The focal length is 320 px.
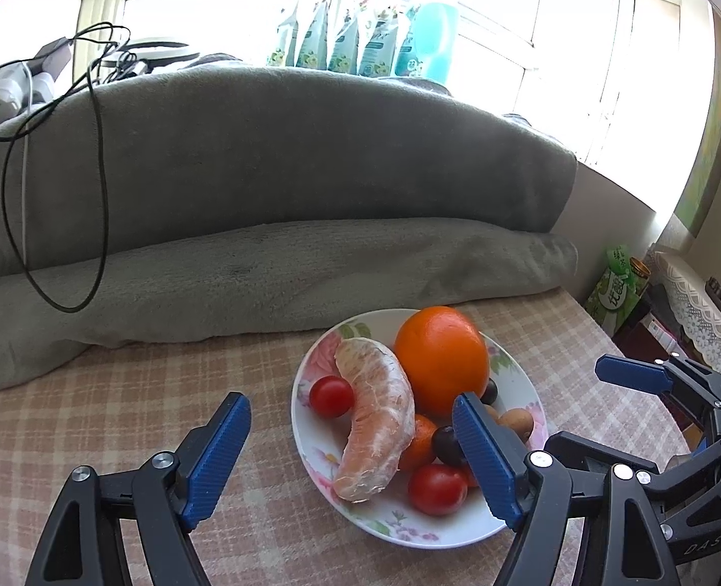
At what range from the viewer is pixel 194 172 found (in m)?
0.193

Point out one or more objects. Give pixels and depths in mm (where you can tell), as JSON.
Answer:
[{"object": "peeled pomelo segment", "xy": [376, 426], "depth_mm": 147}, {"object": "black cable", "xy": [103, 187]}, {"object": "white floral plate", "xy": [521, 381], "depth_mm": 216}, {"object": "green carton", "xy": [613, 289], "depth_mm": 566}, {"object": "bright window sill", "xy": [243, 56]}, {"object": "folded grey blanket", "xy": [255, 258], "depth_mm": 222}]

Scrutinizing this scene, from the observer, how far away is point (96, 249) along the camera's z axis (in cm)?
18.2

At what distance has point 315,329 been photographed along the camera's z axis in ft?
0.860

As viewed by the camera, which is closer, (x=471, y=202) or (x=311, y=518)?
(x=311, y=518)

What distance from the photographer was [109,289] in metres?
0.170

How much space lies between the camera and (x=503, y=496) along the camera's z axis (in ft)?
0.212

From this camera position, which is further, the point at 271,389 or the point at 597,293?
the point at 597,293

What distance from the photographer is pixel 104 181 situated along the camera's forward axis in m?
0.140

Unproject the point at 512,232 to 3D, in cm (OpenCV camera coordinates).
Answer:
(18.6, -7.6, 35.0)

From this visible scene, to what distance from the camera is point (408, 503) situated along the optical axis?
0.148 meters

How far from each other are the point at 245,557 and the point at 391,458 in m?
0.103

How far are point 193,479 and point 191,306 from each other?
0.537 ft

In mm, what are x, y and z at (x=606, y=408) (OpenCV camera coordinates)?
(266, 118, 243)

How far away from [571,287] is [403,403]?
626mm

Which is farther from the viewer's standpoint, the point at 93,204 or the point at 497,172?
the point at 497,172

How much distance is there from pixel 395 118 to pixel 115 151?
0.709 feet

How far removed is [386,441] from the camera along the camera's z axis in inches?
5.48
